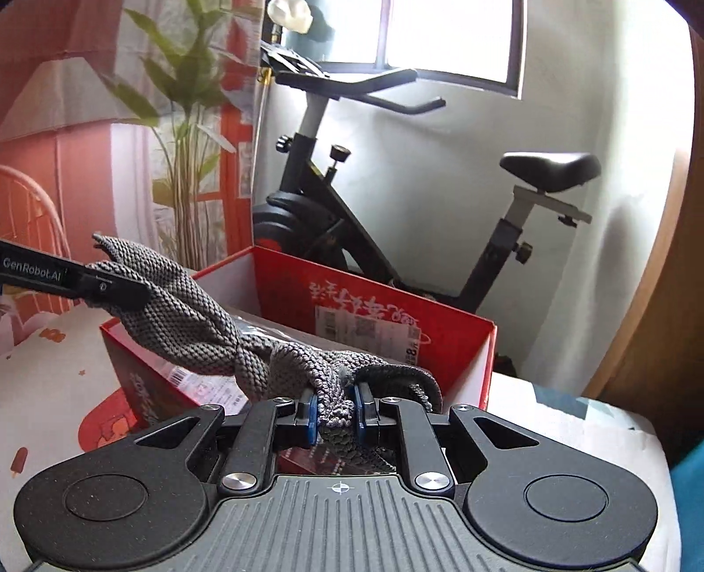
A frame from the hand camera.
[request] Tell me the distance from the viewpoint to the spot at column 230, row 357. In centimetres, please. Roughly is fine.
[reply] 16
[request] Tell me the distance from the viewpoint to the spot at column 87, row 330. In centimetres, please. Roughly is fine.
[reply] 41
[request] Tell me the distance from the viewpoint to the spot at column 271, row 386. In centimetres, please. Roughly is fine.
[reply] 15
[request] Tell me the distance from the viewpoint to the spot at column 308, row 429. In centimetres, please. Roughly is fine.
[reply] 10
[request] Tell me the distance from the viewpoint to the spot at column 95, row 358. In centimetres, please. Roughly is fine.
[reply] 37
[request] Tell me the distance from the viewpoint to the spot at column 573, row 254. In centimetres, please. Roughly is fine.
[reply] 81
